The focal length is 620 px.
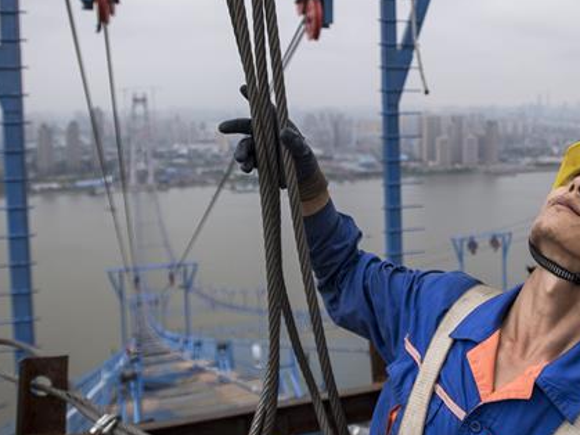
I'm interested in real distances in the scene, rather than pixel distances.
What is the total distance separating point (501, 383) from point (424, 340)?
23 cm

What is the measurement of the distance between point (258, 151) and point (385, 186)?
6287mm

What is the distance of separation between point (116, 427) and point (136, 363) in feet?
30.2

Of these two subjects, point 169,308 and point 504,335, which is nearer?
point 504,335

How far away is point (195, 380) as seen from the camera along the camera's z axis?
10.9m

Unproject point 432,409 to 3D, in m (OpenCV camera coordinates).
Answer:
(0.33, 0.43, 1.41)

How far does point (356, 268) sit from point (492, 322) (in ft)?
1.51

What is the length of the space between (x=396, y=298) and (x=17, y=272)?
5931 mm

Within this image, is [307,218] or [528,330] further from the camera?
[307,218]

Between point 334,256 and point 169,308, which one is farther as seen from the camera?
point 169,308

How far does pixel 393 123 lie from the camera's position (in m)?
7.17

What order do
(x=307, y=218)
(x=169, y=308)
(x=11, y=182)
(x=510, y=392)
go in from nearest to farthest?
(x=510, y=392) < (x=307, y=218) < (x=11, y=182) < (x=169, y=308)

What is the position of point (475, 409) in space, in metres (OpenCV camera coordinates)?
(0.40, 0.41, 1.33)

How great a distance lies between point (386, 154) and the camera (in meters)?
7.27

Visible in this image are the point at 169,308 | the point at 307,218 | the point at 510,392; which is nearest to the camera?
the point at 510,392

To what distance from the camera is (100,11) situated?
18.1 ft

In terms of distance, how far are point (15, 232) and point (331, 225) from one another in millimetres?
5763

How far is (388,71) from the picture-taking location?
7144 mm

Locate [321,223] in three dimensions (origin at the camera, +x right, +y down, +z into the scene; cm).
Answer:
(9, 1, 170)

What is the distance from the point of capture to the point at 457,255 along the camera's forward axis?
43.7 feet

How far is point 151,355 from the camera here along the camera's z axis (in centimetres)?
1279

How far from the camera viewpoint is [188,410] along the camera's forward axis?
9304 millimetres

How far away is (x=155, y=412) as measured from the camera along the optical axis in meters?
9.36
